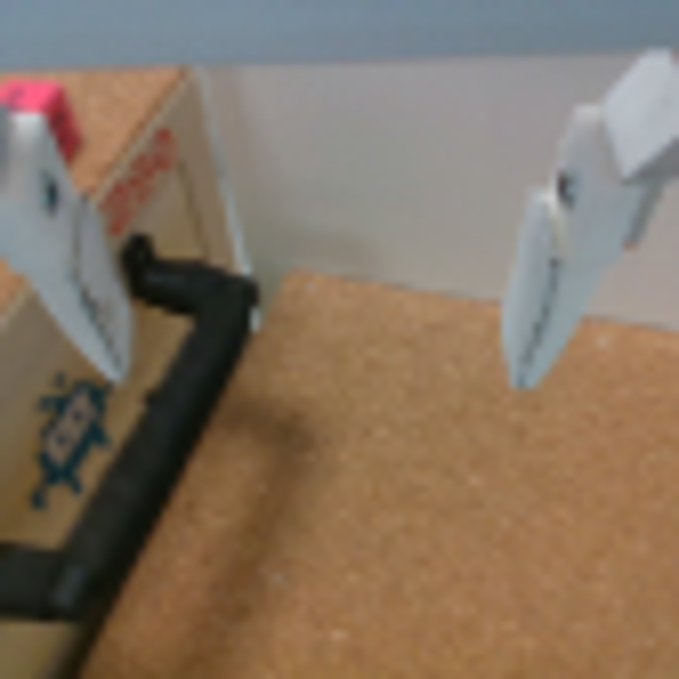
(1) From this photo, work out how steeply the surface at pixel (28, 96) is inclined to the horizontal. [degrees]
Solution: 2°
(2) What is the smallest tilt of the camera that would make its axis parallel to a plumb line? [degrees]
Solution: 41°
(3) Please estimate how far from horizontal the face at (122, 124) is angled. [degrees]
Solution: 4°
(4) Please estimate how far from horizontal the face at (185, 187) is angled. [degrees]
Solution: 88°
